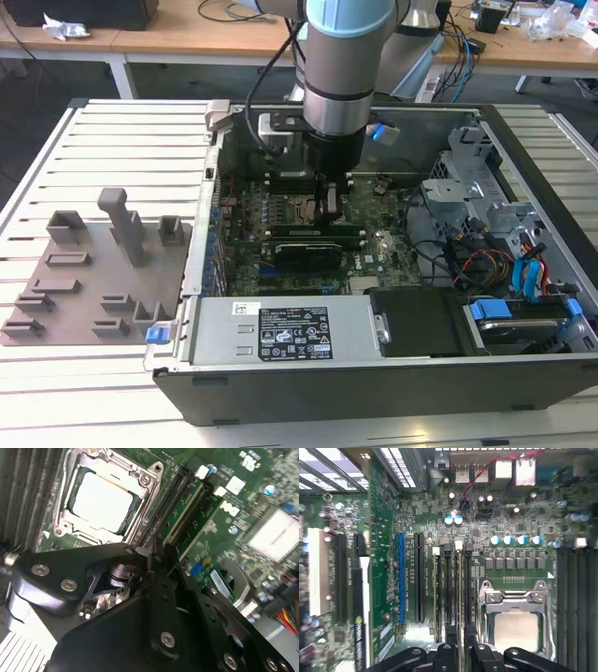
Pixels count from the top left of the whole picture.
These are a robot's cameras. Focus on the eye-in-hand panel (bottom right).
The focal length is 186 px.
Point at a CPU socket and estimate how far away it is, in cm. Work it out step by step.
Pixel: (517, 620)
Endpoints: (476, 619), (551, 620)
Span in the image = sqrt((551 - 476)^2 + (620 - 619)^2) = 75 px
Real span ≈ 7.5 cm
Depth = focal length * real span / span in the image = 186 * 7.5 / 75 = 18.6 cm
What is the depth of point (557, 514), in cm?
18.7
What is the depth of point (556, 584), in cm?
18.7
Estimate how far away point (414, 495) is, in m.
0.190
